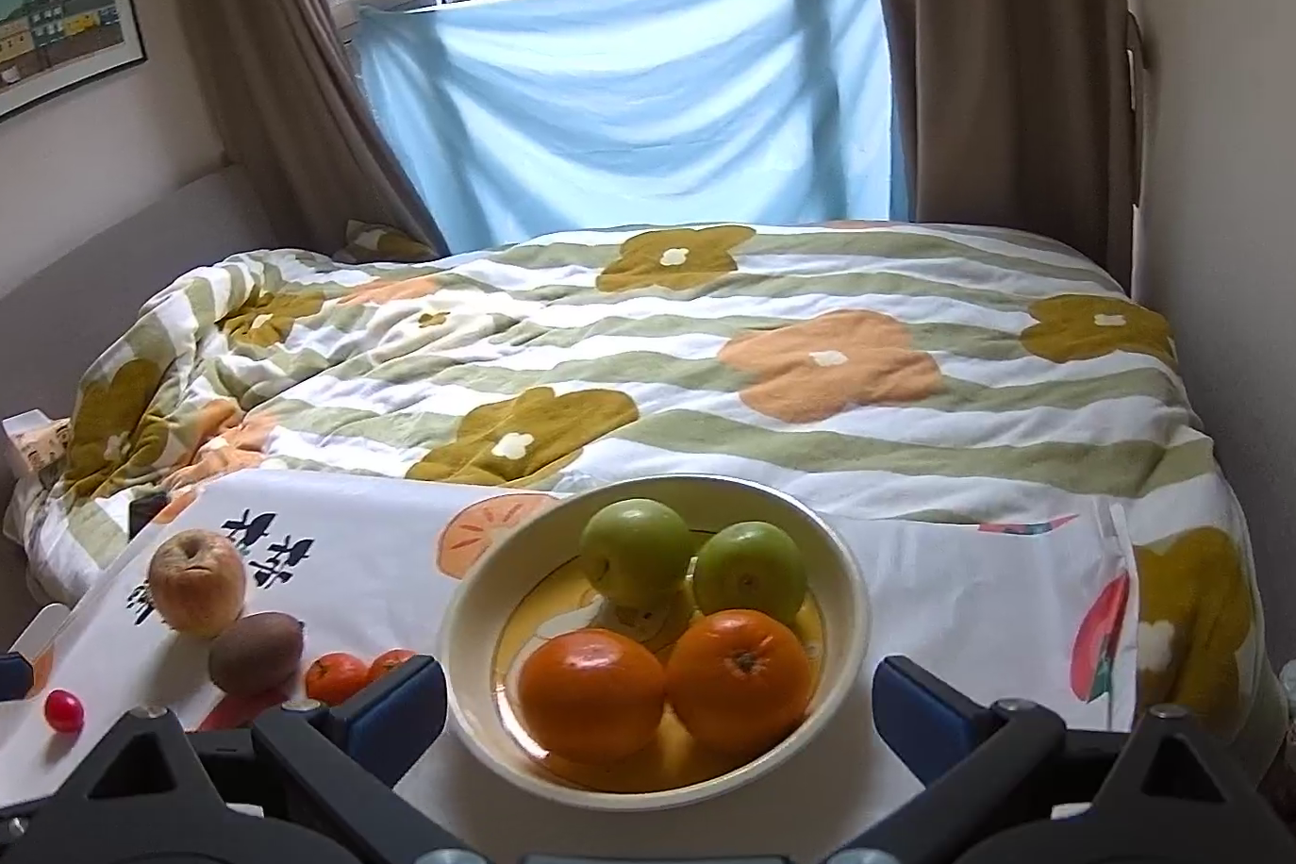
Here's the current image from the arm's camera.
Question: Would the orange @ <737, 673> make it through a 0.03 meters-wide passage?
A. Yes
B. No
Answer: B

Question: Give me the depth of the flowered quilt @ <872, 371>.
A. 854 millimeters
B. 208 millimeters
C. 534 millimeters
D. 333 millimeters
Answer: A

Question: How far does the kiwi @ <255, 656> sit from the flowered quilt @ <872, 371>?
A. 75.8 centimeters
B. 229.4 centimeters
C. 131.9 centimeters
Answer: A

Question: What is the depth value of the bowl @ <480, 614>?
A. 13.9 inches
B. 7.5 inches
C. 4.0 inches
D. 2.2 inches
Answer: A

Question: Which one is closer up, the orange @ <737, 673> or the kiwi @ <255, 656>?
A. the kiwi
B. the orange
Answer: B

